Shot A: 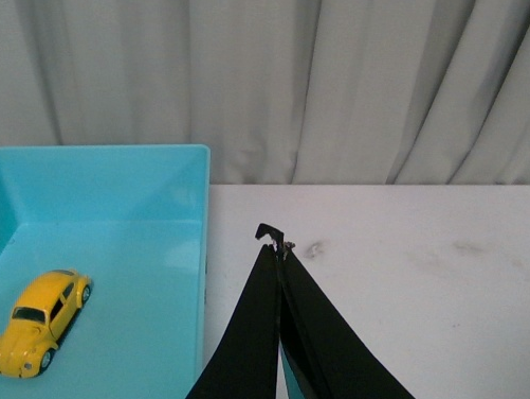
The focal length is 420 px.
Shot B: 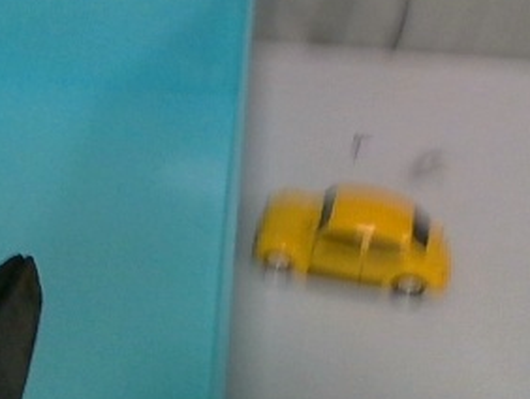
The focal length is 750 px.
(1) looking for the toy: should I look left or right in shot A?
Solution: left
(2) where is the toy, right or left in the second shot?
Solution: right
